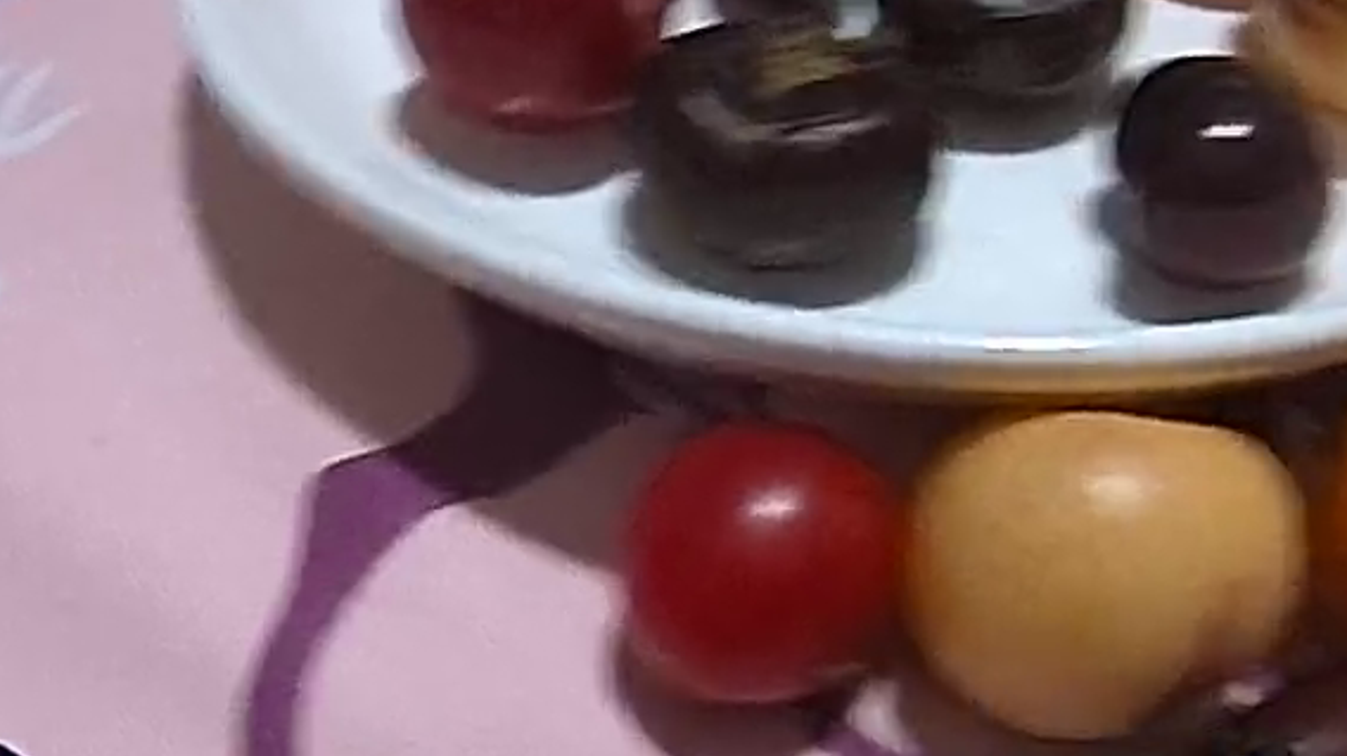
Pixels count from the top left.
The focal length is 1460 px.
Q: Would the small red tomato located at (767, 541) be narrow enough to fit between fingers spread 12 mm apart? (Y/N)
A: N
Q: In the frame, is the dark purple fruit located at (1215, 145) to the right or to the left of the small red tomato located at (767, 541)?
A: right
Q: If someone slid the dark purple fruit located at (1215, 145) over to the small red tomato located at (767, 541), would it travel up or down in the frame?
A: down
